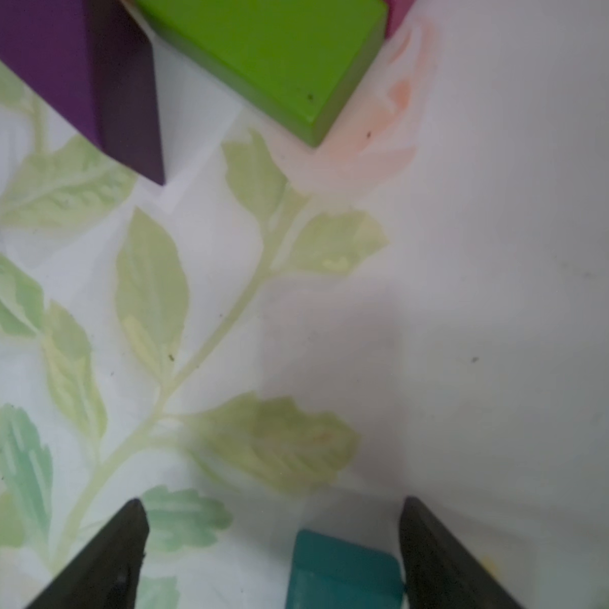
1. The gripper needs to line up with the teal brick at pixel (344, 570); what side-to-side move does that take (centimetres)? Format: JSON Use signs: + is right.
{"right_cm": 1.9}
